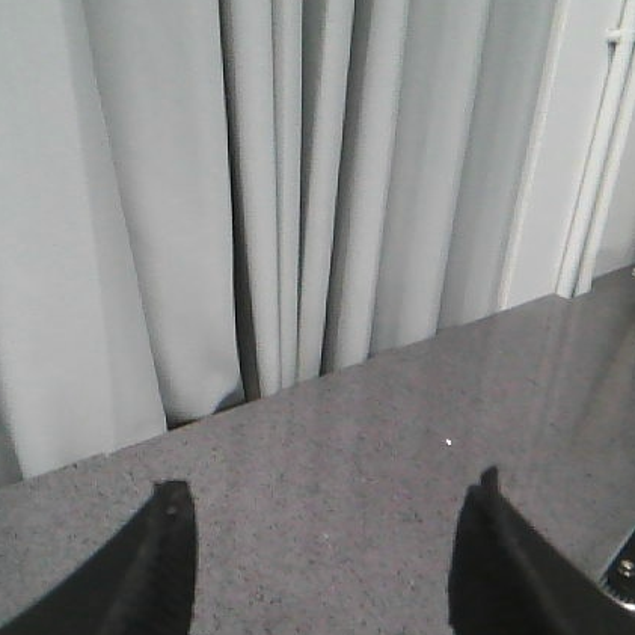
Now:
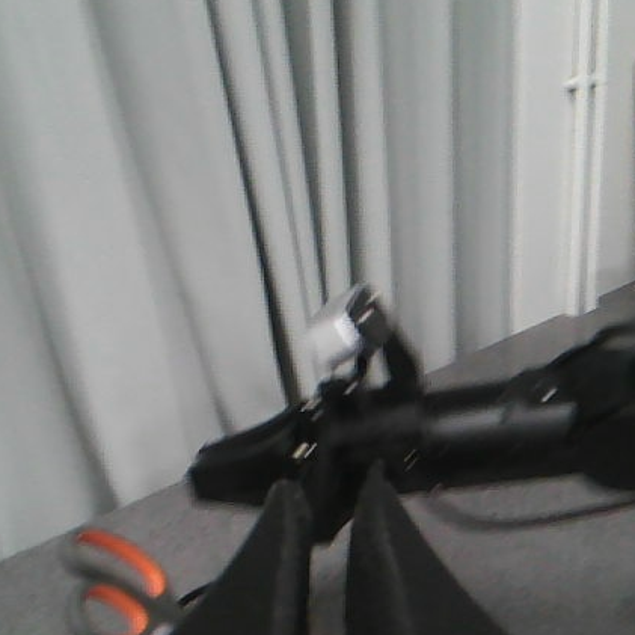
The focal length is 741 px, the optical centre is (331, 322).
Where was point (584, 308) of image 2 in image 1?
[576, 290]
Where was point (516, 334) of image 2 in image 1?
[502, 311]
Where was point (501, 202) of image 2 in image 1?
[513, 162]
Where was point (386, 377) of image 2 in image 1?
moved
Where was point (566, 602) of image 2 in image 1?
out of view
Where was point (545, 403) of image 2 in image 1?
moved
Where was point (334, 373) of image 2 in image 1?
moved
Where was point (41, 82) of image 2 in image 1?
out of view
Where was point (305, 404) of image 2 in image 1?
moved
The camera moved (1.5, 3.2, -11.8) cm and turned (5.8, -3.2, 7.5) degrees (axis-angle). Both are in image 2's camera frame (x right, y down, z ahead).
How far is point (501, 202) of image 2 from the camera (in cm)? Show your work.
In image 1: (513, 162)
Lens distortion: small
Corrected for the turn = (513, 162) rotated by (-5.8, 3.2, -7.5) degrees = (536, 212)
Shift in x = 536 − 501 = 35 px
Pixels from centre = 536 − 331 = 205 px
Depth = (focal length × move right − pixels from centre × move ahead) ÷ shift = (741 × 1.5 − 205 × (-11.8)) ÷ 35 = (1111.5 − (-2419)) ÷ 35 = 3530.5 ÷ 35 = 100.9 cm
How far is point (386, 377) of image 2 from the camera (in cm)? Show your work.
In image 1: it moved, so can't triangulate
Depth ≈ 37.9 cm
